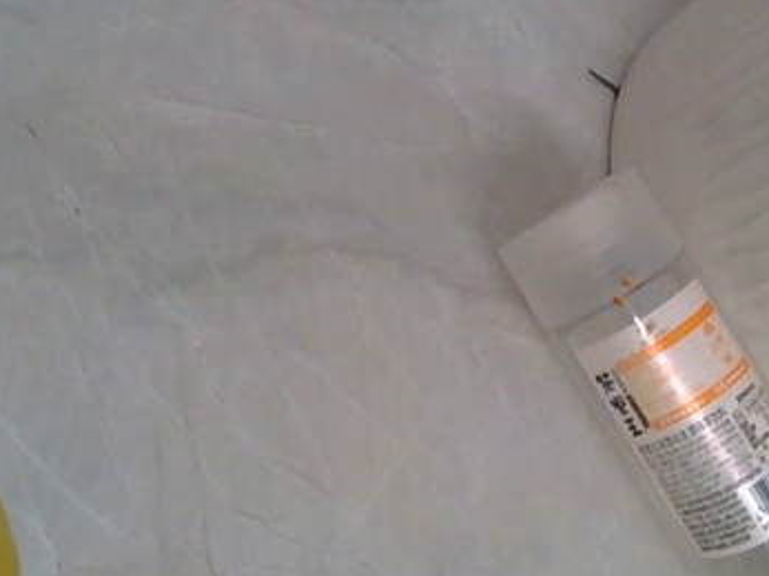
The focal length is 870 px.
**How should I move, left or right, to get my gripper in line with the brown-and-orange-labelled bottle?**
right

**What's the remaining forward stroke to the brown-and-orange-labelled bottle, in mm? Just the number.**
165

